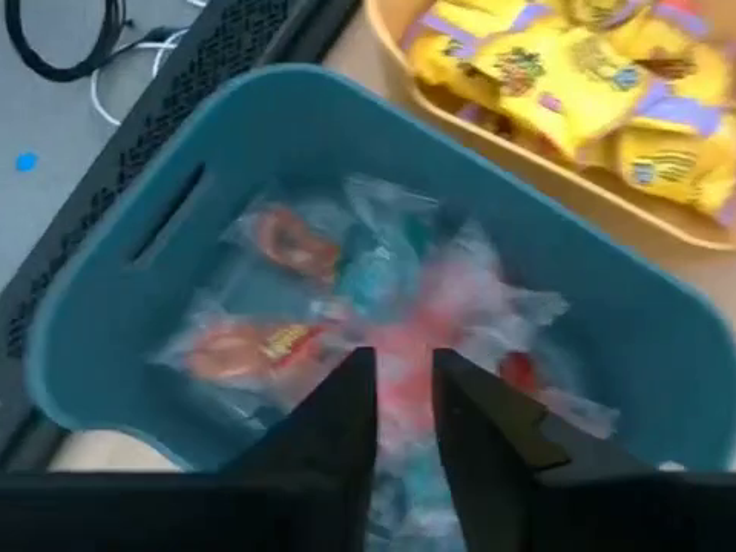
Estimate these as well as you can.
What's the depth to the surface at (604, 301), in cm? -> approximately 19.0 centimetres
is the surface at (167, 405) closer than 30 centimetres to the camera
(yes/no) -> yes
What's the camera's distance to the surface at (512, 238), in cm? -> approximately 18.9 centimetres
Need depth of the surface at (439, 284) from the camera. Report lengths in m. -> approximately 0.190 metres
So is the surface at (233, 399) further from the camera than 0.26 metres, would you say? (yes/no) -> no
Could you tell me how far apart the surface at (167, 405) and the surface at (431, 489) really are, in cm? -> approximately 10.3 centimetres
